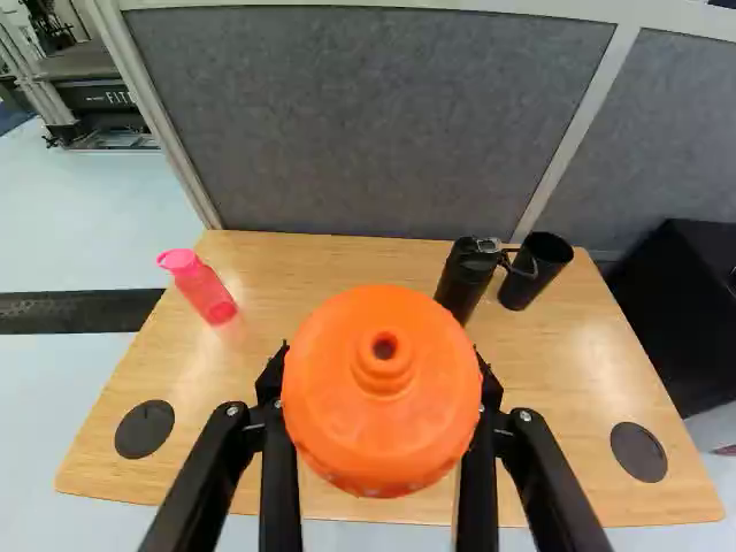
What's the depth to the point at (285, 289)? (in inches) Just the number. 25.8
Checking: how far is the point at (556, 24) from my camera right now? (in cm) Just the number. 43.4
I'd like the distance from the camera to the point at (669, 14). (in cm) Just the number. 40.3
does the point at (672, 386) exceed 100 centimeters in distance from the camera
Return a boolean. false
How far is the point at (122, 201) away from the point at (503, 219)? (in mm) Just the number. 2623
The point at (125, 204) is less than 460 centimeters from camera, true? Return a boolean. true
